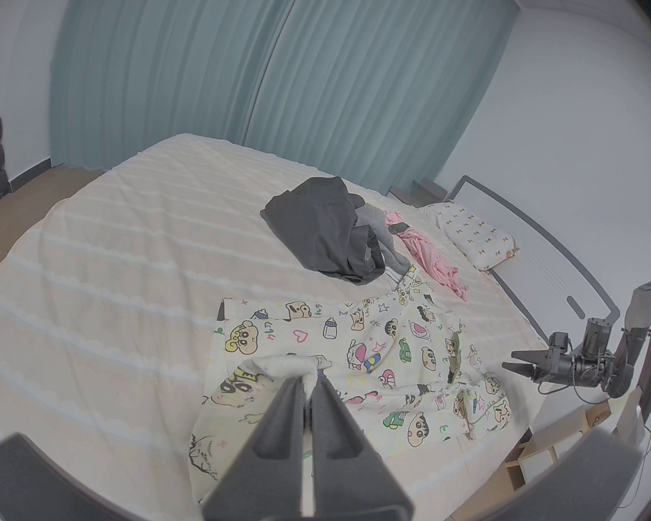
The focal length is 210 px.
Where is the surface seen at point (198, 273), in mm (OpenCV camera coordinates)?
(-201, 20, 296)

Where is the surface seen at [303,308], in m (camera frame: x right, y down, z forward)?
(-0.035, 0.075, 0.321)

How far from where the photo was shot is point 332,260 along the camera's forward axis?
432 mm

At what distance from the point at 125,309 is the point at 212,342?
12.9cm

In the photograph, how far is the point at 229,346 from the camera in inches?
9.03

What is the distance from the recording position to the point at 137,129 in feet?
3.17

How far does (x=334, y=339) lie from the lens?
0.31 m

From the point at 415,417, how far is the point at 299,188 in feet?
1.78

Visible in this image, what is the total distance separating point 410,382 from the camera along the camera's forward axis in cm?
29.6

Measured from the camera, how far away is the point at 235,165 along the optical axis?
726 millimetres

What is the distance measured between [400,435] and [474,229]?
1475 mm

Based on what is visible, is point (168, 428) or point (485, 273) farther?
point (485, 273)

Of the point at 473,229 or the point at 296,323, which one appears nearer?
the point at 296,323

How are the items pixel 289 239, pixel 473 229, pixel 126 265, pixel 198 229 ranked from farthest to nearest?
pixel 473 229 → pixel 289 239 → pixel 198 229 → pixel 126 265

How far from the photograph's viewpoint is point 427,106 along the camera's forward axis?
141.2 centimetres

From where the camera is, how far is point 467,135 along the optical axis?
60.73 inches

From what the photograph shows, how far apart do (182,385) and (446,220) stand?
1.58 meters

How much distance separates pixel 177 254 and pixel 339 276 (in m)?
0.32

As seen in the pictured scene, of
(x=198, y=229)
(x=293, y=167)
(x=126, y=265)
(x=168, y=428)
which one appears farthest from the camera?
(x=293, y=167)

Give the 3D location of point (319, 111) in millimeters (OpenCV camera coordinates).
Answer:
(-22, -1015, 1257)

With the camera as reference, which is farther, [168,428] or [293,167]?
[293,167]

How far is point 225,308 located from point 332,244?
243 mm

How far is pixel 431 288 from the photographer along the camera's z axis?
2.006 feet
